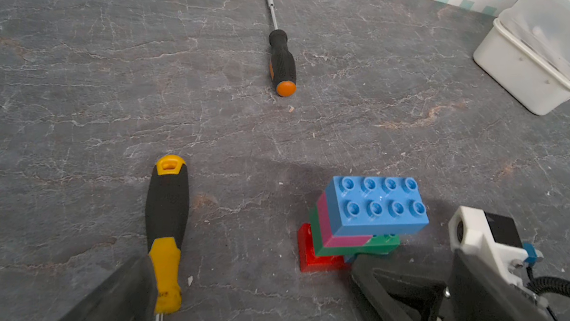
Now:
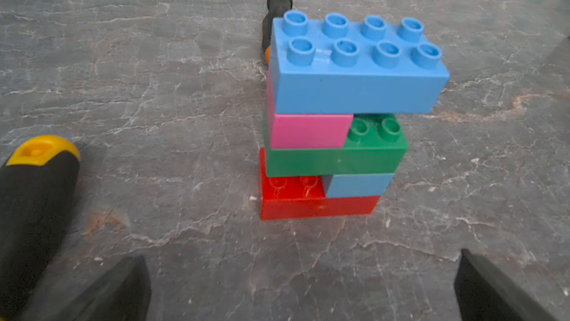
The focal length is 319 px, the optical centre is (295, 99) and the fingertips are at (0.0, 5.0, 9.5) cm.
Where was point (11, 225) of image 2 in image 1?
[175, 206]
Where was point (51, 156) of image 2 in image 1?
[179, 168]
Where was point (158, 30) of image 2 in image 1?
[195, 63]
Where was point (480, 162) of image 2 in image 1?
[405, 154]
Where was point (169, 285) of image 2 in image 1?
[246, 232]
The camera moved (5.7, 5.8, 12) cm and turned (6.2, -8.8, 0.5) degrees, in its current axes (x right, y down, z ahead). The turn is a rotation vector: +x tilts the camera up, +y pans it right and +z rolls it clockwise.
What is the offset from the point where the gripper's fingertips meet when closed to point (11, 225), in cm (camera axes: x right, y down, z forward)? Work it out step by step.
In image 1: (175, 206)
Lens distortion: small
Corrected for the turn = (175, 206) rotated by (-6.2, 8.8, -0.5) degrees = (226, 241)
Disparity in x = 226 - 11 = 215 px
Pixels from centre = 226 - 295 = -69 px
Depth = (focal length * move right - pixels from centre * move ahead) / disparity = (319 * 5.7 - (-69) * 12) / 215 = (1818.3 - (-828)) / 215 = 2646.3 / 215 = 12.3 cm
Right of the camera: about -11.0 cm
Down from the camera: about 4.6 cm
Offset = (right, down, depth) - fingertips = (-11.0, 4.6, 12.3) - (0.0, 5.0, 9.5) = (-11.0, -0.4, 2.8) cm
Would closing now pinch that exact spot? no
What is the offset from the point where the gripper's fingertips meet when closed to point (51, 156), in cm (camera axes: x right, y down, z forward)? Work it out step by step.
In image 1: (179, 168)
Lens distortion: small
Corrected for the turn = (179, 168) rotated by (-6.2, 8.8, -0.5) degrees = (230, 202)
Disparity in x = 230 - 51 = 179 px
Pixels from centre = 230 - 295 = -65 px
Depth = (focal length * move right - pixels from centre * move ahead) / disparity = (319 * 5.7 - (-65) * 12) / 179 = (1818.3 - (-780)) / 179 = 2598.3 / 179 = 14.5 cm
Right of the camera: about -11.2 cm
Down from the camera: about 2.4 cm
Offset = (right, down, depth) - fingertips = (-11.2, 2.4, 14.5) - (0.0, 5.0, 9.5) = (-11.2, -2.6, 5.0) cm
Would closing now pinch that exact spot? no
